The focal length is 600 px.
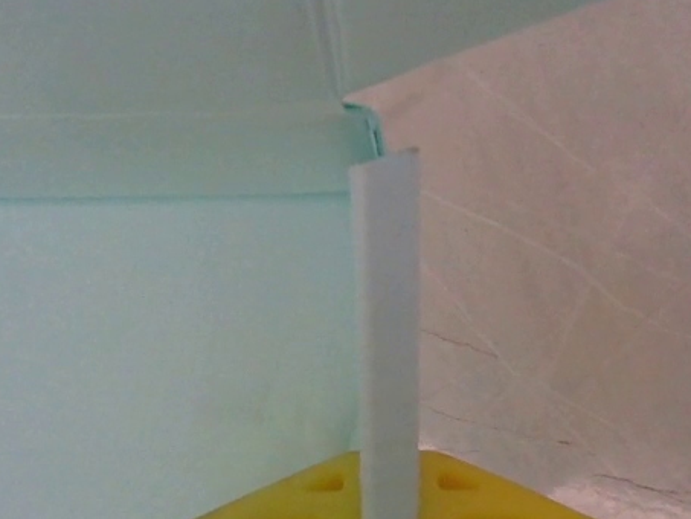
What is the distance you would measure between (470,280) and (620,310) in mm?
31

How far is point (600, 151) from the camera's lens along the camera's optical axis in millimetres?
113

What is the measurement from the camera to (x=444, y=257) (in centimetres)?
13.3

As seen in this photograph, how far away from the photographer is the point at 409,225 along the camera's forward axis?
0.06 metres

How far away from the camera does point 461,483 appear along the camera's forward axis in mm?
80

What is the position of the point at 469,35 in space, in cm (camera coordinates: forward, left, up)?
(12.2, -2.5, 4.6)

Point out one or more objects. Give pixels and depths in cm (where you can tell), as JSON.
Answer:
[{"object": "worktop", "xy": [633, 270], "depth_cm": 11.3}, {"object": "paper box", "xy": [130, 348]}]

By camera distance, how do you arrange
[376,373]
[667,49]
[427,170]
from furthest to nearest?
[427,170], [667,49], [376,373]

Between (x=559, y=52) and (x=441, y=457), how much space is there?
79mm

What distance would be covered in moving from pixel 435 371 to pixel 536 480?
32 millimetres

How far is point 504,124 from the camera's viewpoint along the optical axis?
0.399 feet

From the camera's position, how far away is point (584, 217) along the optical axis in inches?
4.56

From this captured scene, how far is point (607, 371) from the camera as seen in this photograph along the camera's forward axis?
0.12 meters

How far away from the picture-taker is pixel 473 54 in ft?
0.40

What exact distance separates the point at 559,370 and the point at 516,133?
0.05m

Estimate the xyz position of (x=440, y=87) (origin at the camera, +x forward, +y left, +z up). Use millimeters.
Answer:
(127, -20, 37)

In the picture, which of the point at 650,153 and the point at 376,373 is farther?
the point at 650,153
